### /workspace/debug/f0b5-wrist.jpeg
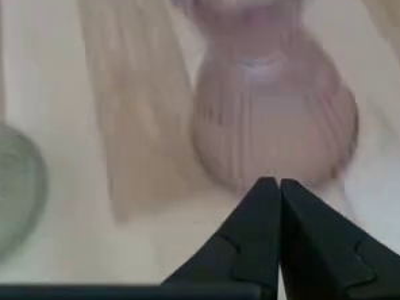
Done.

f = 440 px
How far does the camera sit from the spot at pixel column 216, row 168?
17.6 cm
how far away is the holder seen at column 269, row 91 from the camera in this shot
15.8 cm
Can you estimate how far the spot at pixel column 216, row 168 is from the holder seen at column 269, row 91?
3.9 cm
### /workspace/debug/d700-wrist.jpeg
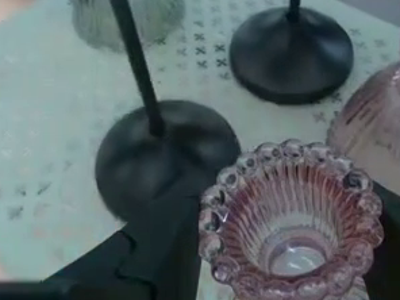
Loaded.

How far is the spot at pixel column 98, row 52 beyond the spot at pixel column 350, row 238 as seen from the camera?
17.2 cm
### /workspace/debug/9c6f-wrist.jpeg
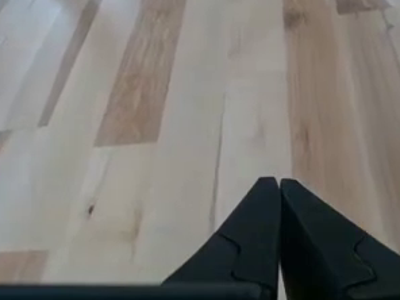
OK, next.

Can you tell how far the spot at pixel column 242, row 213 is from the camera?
8.3 cm
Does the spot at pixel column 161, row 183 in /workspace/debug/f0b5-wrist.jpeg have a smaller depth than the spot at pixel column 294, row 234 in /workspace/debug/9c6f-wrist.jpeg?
no
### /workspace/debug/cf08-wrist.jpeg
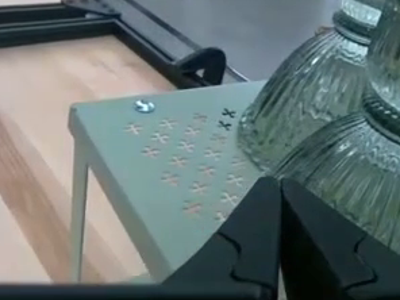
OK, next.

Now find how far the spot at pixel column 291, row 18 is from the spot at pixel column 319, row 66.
350.2 cm
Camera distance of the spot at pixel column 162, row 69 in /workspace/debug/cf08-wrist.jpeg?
54.0 cm
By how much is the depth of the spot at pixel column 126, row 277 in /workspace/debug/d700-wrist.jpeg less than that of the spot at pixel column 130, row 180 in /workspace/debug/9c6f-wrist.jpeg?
21.5 cm
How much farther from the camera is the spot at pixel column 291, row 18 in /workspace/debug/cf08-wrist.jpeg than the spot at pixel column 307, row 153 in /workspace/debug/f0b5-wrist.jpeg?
327.4 cm
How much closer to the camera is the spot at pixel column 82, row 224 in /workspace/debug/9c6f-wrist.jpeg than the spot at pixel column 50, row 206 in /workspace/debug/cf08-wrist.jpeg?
7.9 cm
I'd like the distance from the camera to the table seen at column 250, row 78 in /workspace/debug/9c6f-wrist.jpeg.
30.9 cm
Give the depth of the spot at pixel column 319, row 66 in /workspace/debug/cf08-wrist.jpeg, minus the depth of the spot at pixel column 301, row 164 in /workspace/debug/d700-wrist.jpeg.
6.8 cm
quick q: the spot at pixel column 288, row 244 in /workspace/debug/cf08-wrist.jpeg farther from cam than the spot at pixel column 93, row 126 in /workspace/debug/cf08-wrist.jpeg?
no
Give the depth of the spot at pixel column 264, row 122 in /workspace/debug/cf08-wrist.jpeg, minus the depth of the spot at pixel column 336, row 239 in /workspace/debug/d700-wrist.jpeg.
8.3 cm
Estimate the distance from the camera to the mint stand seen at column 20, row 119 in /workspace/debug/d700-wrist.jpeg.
23.8 cm
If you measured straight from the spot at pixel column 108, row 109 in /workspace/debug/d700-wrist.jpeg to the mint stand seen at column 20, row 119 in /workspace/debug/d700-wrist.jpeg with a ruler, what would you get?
4.6 cm
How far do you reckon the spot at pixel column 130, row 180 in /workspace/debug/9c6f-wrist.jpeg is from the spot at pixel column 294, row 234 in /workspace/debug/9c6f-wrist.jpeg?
20.5 cm
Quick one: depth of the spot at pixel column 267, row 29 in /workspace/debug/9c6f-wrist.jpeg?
34.2 cm
